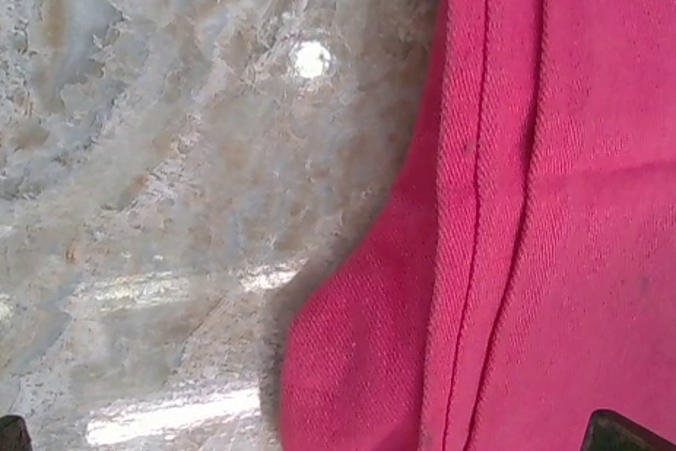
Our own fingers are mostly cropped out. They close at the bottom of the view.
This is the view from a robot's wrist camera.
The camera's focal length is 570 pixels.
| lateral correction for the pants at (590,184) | Right |
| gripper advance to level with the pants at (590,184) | 8 cm |
